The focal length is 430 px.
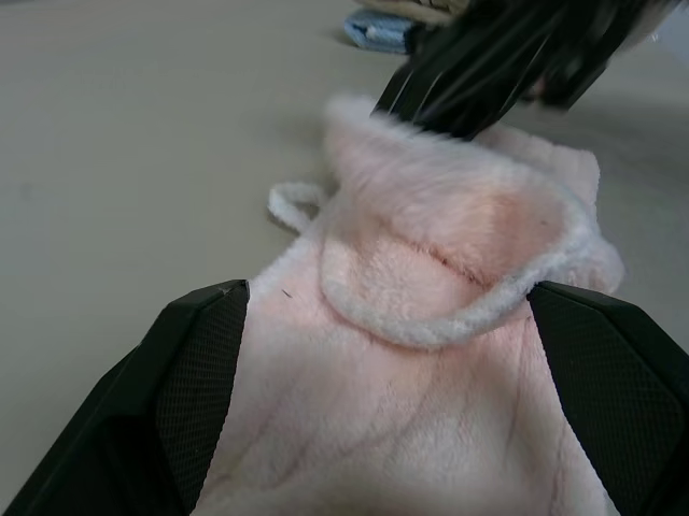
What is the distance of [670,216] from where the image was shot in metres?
0.20

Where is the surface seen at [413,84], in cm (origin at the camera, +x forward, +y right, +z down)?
(13.8, 2.2, -5.7)

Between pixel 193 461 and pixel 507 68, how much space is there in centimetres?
13.9

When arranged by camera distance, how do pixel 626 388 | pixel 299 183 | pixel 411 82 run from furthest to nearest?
1. pixel 299 183
2. pixel 411 82
3. pixel 626 388

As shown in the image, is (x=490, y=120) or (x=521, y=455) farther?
(x=490, y=120)

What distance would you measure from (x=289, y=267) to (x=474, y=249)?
0.06 metres

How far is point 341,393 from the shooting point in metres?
0.11

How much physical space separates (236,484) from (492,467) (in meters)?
0.06

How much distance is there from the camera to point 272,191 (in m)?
0.19

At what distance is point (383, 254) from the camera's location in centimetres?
13.9

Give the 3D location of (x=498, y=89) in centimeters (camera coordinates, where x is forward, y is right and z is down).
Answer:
(13.8, 5.0, -5.6)

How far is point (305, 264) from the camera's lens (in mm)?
146

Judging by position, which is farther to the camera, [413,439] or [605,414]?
[413,439]

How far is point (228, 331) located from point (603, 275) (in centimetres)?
9.9

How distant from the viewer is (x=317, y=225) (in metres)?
0.16

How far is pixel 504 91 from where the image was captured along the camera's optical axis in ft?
0.46

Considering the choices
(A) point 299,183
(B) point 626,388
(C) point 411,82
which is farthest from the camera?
(A) point 299,183

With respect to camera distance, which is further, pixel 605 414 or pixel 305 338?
pixel 305 338

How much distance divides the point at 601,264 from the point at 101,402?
0.389 feet

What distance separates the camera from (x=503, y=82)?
0.14m

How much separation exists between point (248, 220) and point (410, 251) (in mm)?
74

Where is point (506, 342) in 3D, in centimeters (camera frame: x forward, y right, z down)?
(12.1, 4.6, 2.4)

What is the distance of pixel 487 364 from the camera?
0.12 m
